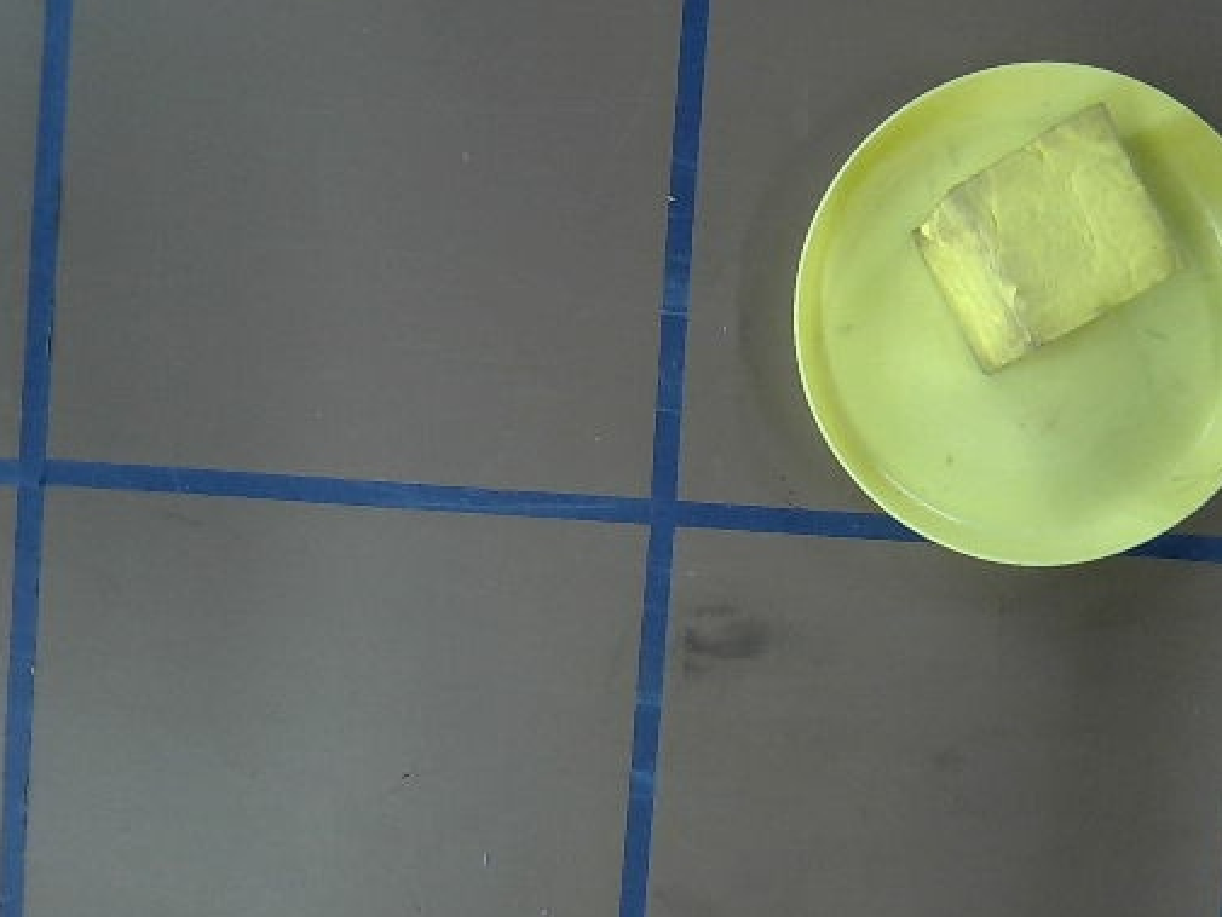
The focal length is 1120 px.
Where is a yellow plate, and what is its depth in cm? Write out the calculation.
Pixel: (1070, 456)
Edges: (865, 490), (1218, 138)
Apparent size = sqrt((1218 - 865)^2 + (490 - 138)^2) = 499 px
Physical size: about 18.2 cm
Distance = focal length * physical size / apparent size = 1120 * 18.2 / 499 = 40.8 cm
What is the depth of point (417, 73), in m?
0.422
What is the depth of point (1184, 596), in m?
0.435
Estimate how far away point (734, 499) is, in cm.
43.2
